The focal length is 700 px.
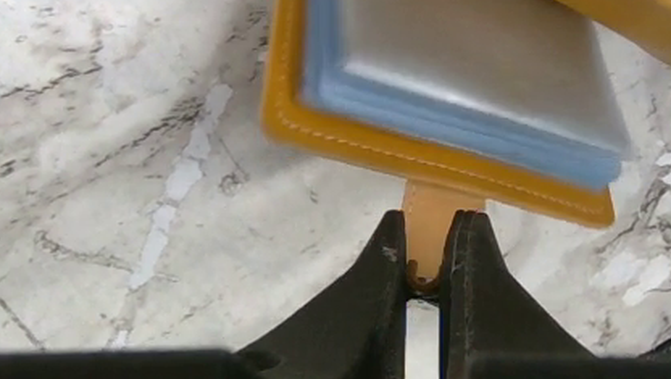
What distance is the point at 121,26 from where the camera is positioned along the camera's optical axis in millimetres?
190

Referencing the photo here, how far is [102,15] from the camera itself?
0.188m

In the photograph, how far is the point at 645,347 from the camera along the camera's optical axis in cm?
28.5

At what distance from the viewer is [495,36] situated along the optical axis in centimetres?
16.5

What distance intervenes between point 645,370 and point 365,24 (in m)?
0.126

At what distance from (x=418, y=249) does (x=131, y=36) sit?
107mm

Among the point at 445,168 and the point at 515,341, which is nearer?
the point at 515,341

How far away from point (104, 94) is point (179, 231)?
4.4 centimetres

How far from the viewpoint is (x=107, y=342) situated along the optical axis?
0.218 m

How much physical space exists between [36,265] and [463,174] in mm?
117

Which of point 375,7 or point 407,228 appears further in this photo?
point 375,7

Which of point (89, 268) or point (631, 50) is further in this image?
point (631, 50)

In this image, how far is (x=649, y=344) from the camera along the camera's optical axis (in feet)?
0.938

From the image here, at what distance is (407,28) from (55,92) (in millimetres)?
94

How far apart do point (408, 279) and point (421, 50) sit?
6.7cm

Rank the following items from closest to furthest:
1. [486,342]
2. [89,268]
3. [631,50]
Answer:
[486,342], [89,268], [631,50]

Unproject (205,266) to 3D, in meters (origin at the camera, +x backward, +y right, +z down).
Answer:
(-0.218, -0.037, 0.022)

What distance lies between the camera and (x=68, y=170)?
198 mm

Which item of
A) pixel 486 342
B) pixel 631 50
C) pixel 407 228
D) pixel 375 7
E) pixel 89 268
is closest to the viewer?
pixel 486 342

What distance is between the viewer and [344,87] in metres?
0.151

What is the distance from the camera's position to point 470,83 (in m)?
0.157

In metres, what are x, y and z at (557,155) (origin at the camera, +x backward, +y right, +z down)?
(-0.171, 0.056, -0.008)

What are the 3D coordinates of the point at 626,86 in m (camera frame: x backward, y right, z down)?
(-0.239, 0.106, -0.037)
